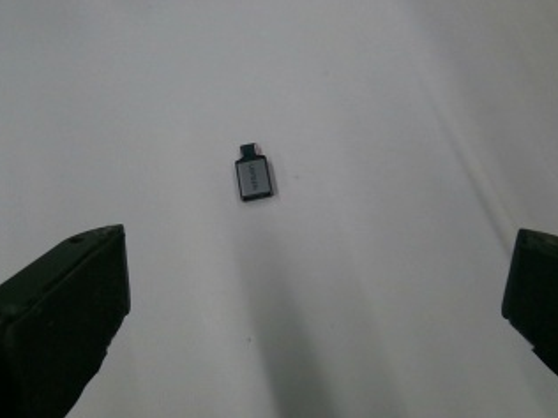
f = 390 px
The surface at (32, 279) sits 0.07 metres from the camera.
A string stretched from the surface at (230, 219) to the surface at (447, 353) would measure 0.10 metres.
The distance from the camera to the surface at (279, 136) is 0.18 metres.
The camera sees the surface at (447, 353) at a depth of 0.15 metres.
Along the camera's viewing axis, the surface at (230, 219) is 0.17 metres out.
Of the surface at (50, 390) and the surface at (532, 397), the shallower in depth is the surface at (50, 390).
